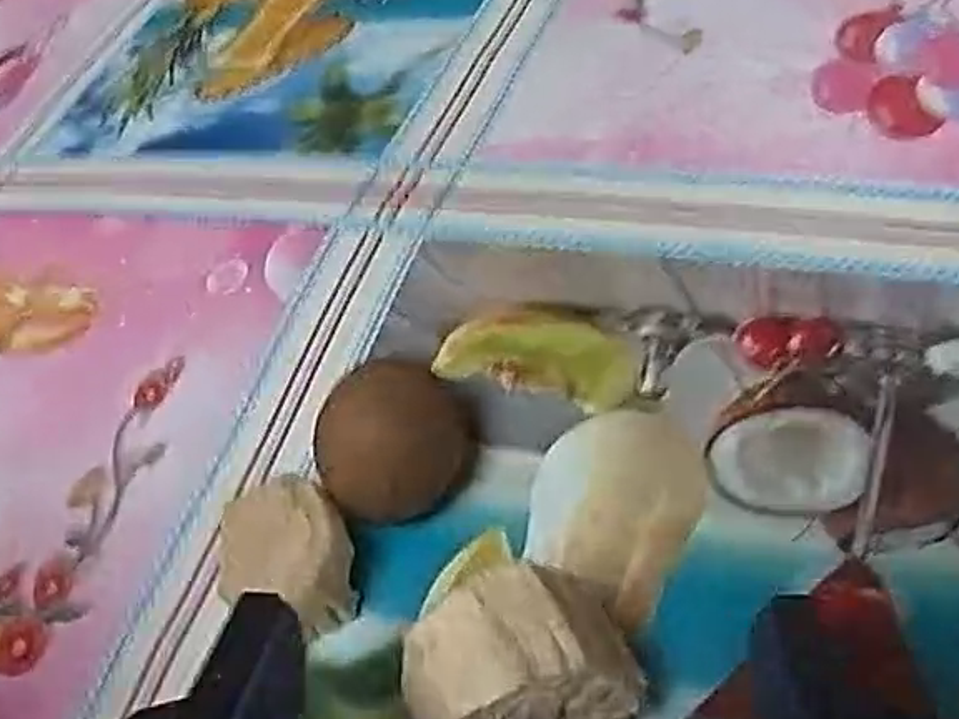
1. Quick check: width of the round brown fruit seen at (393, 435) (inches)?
1.0
